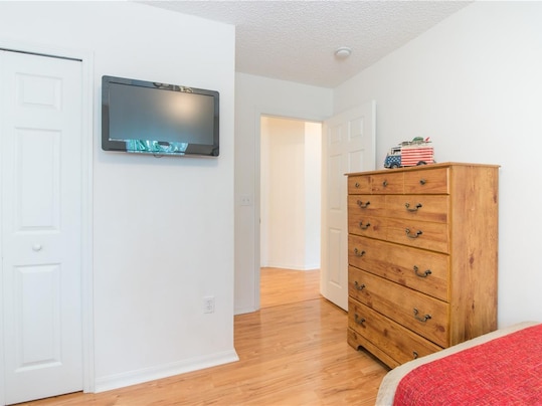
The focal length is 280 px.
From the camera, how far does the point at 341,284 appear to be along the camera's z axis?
9.86 ft

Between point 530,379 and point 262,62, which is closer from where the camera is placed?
point 530,379

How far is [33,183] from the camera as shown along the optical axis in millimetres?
1715

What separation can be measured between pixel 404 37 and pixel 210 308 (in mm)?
2545

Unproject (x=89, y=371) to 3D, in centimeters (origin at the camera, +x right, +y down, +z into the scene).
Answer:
(-111, 104, 180)

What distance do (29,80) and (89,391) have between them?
1.88 m

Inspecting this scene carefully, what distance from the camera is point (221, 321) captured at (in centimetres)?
209

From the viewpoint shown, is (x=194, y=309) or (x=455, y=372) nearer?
(x=455, y=372)

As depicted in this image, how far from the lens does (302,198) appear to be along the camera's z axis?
474cm

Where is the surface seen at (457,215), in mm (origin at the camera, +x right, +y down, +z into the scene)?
(979, 66, 1460)

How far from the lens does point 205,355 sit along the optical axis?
6.73 ft

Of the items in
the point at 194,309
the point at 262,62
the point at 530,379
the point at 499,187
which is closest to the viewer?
the point at 530,379

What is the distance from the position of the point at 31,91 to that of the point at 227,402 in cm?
212

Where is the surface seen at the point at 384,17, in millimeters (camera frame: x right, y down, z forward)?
(795, -1294, 1957)

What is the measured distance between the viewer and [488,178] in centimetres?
157

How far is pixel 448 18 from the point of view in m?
1.94

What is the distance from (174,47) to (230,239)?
4.53ft

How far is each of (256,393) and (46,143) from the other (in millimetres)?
1949

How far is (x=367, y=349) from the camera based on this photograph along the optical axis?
2.05 m

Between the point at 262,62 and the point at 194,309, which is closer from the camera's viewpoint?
the point at 194,309

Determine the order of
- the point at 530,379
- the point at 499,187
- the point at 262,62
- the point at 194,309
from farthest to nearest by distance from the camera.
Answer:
the point at 262,62 → the point at 194,309 → the point at 499,187 → the point at 530,379

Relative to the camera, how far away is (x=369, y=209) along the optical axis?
6.69 feet

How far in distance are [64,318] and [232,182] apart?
133 cm
